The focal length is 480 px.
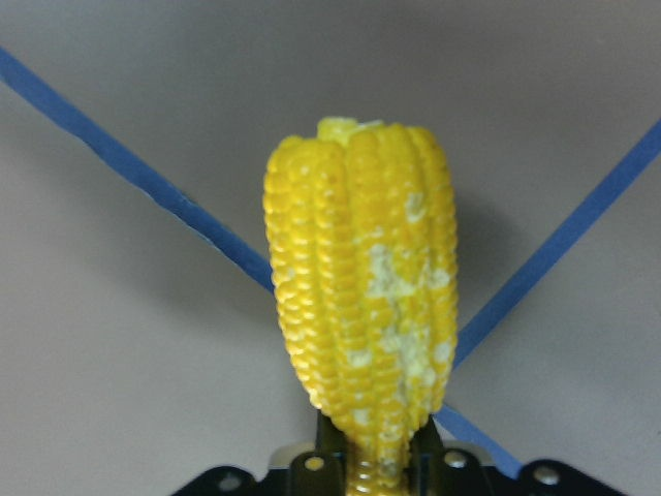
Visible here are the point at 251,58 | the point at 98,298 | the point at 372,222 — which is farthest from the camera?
the point at 98,298

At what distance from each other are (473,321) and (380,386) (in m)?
0.103

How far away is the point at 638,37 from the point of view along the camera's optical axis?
18.4cm

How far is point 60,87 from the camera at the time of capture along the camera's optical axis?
0.619ft

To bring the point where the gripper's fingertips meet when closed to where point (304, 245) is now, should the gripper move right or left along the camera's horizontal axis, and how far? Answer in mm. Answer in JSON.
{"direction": "left", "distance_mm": 19}

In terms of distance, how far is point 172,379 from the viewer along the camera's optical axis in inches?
8.47

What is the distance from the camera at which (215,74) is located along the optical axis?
0.187m

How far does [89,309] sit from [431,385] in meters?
0.156

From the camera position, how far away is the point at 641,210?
199mm

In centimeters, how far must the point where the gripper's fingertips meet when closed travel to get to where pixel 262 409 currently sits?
7.5

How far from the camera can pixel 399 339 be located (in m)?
0.118

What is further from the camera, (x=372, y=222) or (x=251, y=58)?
(x=251, y=58)

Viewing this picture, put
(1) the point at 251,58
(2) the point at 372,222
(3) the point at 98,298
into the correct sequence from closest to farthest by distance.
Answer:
(2) the point at 372,222 → (1) the point at 251,58 → (3) the point at 98,298

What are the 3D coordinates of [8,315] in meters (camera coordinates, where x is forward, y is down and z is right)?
(0.209, 0.029, -0.142)

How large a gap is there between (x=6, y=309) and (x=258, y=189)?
12.3cm

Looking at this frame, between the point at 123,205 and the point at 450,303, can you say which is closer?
the point at 450,303

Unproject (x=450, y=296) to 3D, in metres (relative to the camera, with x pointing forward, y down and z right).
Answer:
(0.122, 0.012, 0.030)

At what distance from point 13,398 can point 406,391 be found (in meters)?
0.192

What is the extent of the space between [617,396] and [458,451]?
0.467ft

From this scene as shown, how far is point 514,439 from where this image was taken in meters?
0.222

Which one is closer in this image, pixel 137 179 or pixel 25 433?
pixel 137 179

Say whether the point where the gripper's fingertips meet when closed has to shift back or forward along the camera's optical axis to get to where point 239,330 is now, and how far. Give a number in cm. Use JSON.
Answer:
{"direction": "forward", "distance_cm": 5.0}

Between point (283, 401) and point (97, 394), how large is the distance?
8.4 cm

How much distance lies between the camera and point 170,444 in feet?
0.728

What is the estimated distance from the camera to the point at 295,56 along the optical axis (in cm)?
18.6

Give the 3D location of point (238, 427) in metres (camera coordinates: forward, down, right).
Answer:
(0.220, 0.081, -0.044)

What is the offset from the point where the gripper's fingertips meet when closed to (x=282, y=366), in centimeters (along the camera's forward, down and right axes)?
(5.4, -0.6, -3.5)
